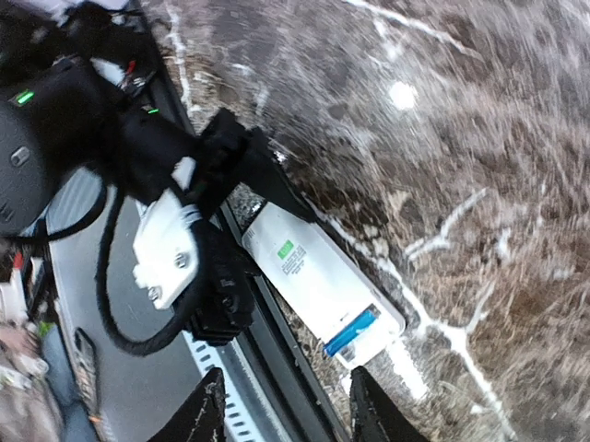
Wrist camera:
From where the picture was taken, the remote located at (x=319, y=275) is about 21.8cm away.
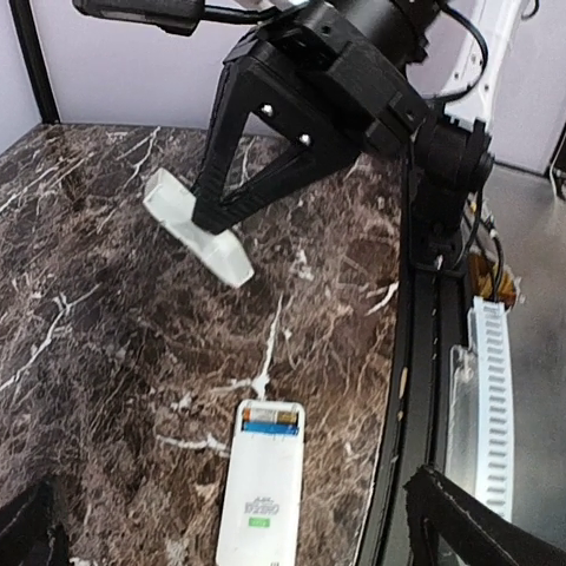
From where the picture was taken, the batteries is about 30.8cm away.
